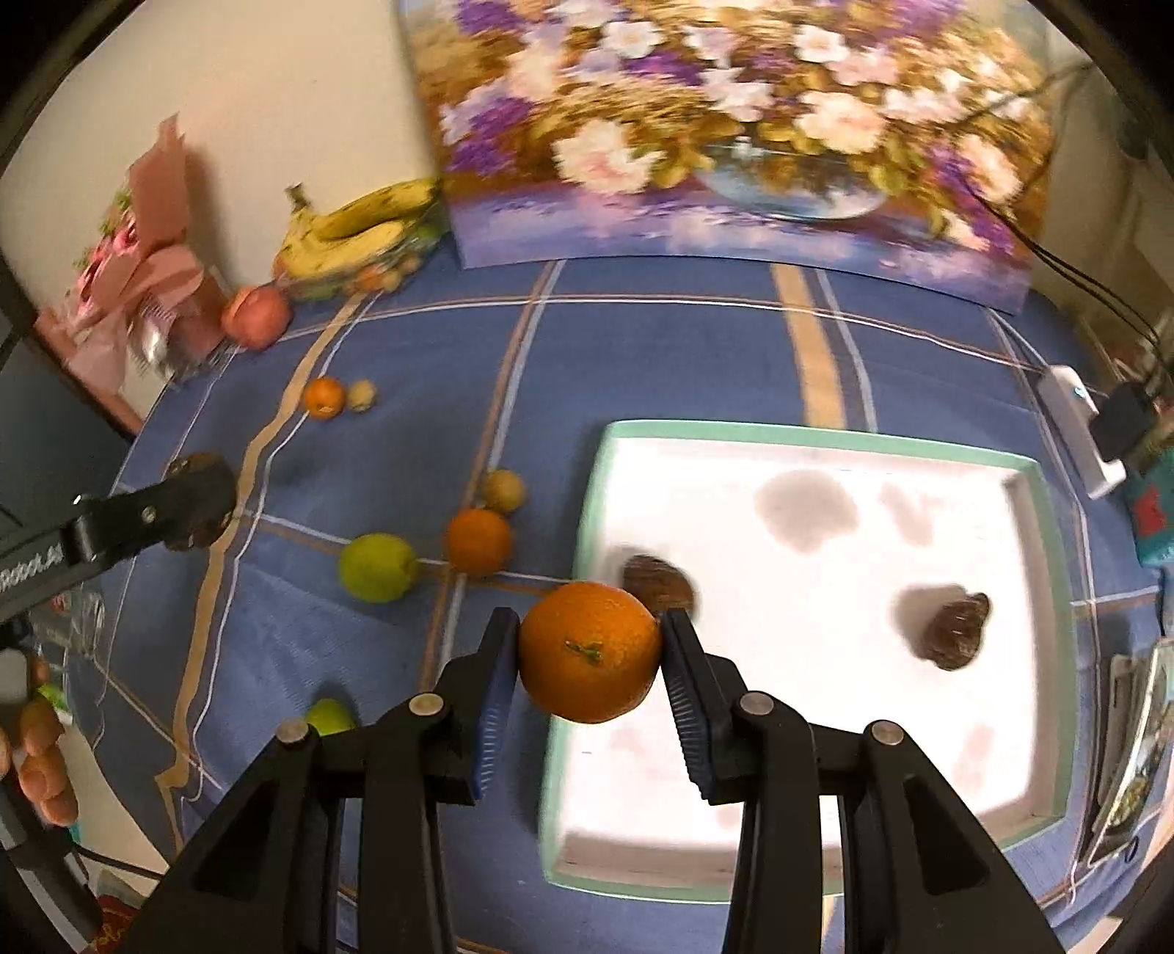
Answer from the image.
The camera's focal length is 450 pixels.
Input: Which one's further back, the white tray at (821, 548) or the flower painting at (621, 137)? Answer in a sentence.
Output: Looking at the white tray at (821, 548) and the flower painting at (621, 137), the one further back is the flower painting.
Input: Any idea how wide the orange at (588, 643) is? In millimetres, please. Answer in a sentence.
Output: Width-wise, the orange at (588, 643) comes in at 34 millimetres.
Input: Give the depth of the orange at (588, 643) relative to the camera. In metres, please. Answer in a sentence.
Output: The orange at (588, 643) sits 0.099 metres from the camera.
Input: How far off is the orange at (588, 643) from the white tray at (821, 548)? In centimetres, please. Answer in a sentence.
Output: As the crow flies, the white tray at (821, 548) to the orange at (588, 643) is 17.1 centimetres.
